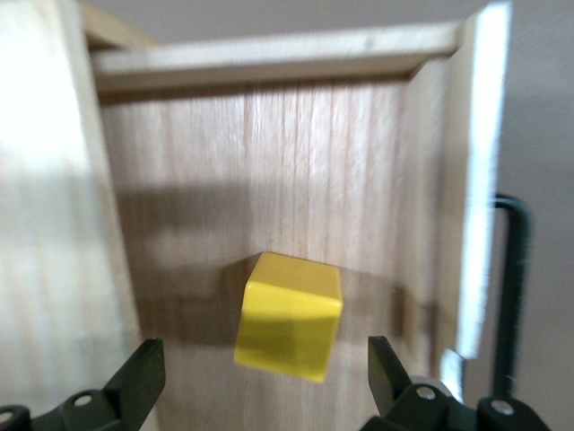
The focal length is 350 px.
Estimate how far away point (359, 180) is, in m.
0.187
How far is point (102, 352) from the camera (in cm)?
14.6
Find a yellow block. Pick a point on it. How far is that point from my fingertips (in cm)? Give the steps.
Where the fingertips would meet: at (266, 343), depth ≈ 16.4 cm
Yellow block: at (291, 309), depth ≈ 15.7 cm
Ahead = object depth − fingertip depth = 15.7 − 16.4 = -0.7 cm
Right of the fingertips ≈ 1.2 cm
Down from the fingertips ≈ -1.8 cm
Distance = √(ahead² + right² + down²) = √((-0.7)² + 1.2² + (-1.8)²) = 2.3 cm
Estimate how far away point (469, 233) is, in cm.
13.7
